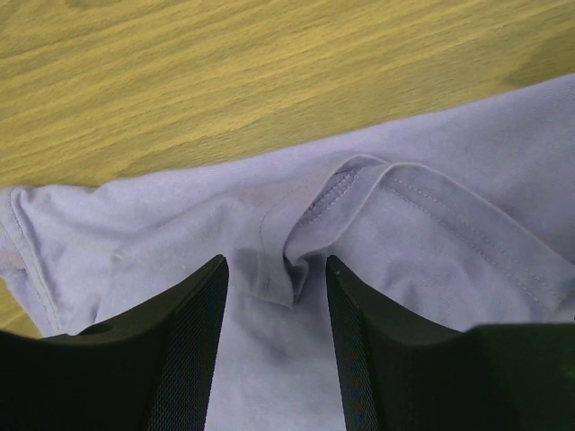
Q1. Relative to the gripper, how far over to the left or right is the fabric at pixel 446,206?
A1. Best guess: 7.2 cm right.

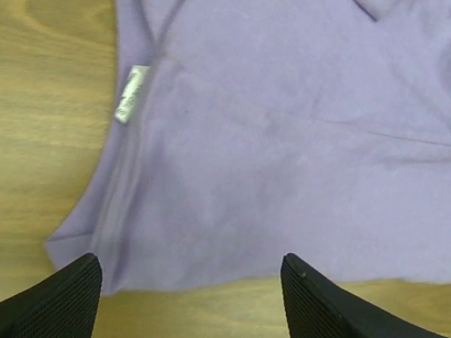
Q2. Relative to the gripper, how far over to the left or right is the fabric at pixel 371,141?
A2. Best guess: 10.1 cm right.

